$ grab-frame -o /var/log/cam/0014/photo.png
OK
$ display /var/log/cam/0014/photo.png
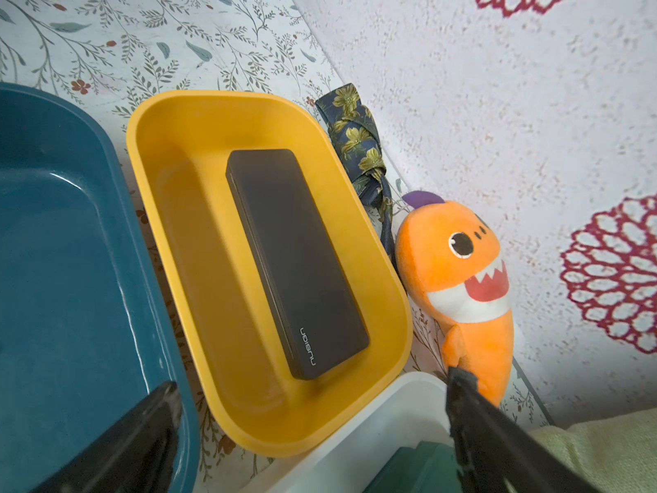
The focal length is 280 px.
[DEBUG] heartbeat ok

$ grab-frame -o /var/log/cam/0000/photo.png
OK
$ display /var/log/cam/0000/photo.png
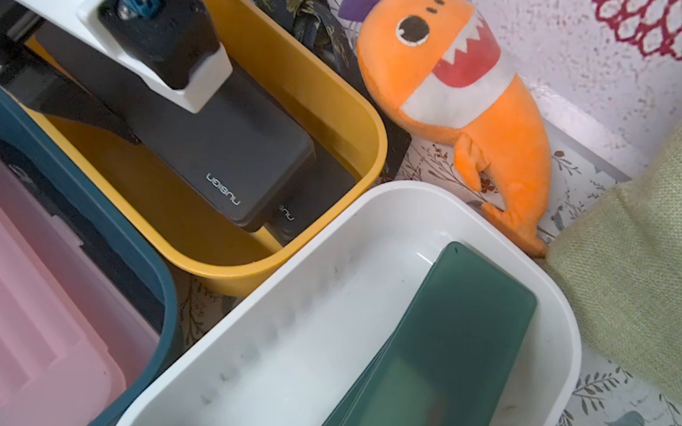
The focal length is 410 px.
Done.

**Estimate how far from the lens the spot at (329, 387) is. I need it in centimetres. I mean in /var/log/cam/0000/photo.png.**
26.5

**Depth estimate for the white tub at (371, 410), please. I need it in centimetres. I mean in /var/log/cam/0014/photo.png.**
18.4

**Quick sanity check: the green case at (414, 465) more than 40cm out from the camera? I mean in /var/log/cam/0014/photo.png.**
no

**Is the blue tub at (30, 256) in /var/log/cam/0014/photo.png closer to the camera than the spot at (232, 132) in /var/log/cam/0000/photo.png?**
yes

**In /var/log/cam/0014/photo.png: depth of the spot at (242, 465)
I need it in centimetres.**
19.2

